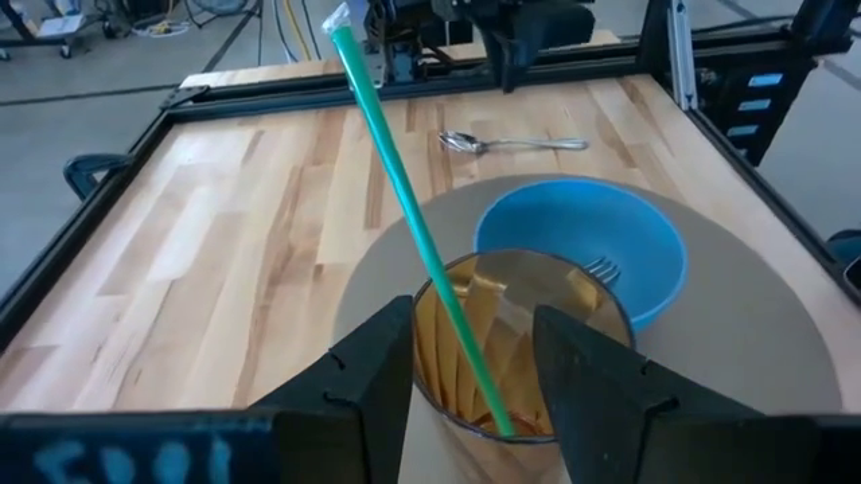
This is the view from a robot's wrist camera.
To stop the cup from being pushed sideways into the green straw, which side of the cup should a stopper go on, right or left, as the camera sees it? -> Left
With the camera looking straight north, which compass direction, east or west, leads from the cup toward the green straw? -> West
